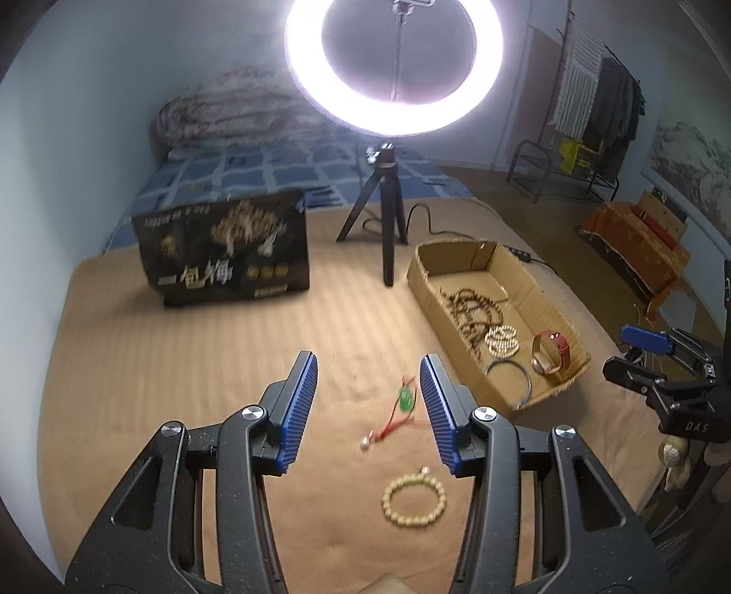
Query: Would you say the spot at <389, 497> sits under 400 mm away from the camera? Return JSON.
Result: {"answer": true}
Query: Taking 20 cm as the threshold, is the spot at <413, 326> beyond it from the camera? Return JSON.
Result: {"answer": true}
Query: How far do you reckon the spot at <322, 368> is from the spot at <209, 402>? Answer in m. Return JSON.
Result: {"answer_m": 0.14}
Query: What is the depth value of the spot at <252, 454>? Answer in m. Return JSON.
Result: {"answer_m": 0.06}
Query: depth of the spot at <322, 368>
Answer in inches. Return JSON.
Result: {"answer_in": 12}
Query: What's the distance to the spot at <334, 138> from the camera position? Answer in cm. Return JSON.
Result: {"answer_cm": 102}
